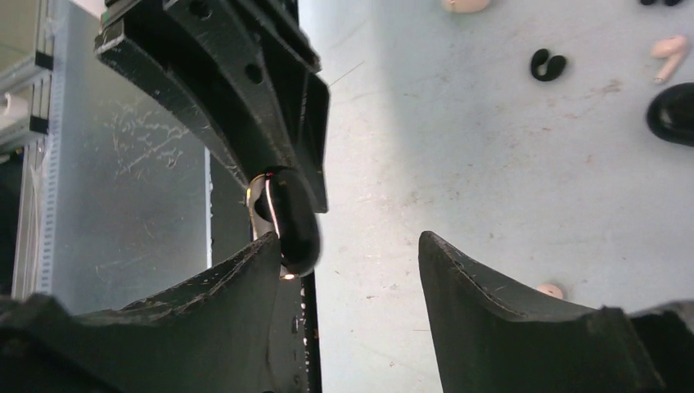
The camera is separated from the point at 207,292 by 3.3 inches.
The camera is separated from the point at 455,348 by 3.8 inches.
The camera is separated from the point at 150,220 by 18.0 inches.
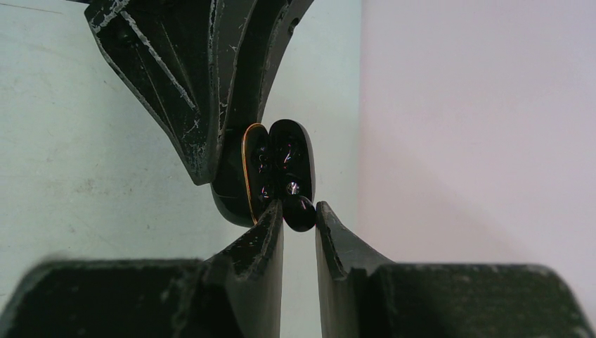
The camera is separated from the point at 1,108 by 8.8 inches.
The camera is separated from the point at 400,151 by 28.7 inches.
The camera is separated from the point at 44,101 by 9.6 inches.
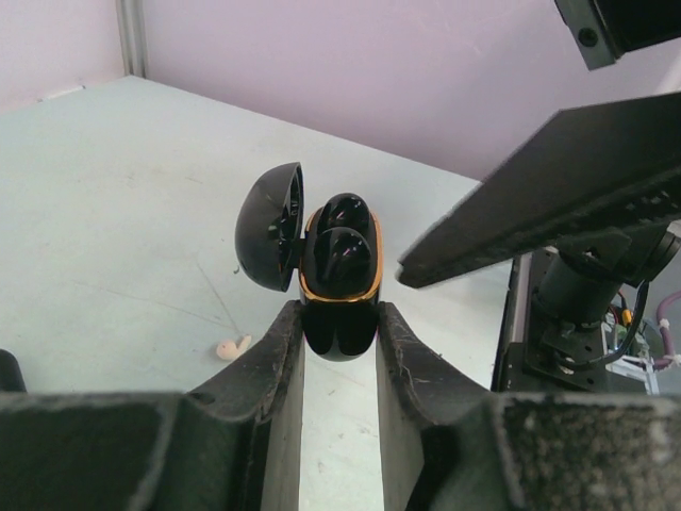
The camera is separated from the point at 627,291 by 19.2 inches.
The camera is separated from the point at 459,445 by 1.8 inches.
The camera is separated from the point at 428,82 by 27.0 inches.
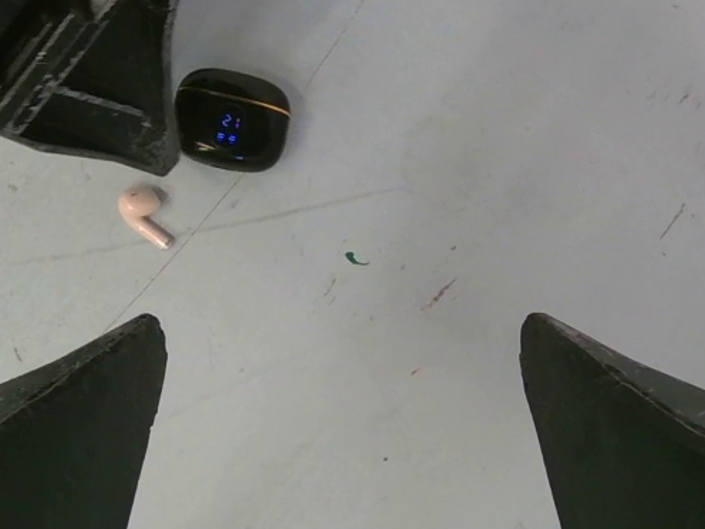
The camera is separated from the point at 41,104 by 7.6 inches.
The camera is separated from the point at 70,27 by 6.9 inches.
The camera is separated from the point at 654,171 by 13.3 inches.
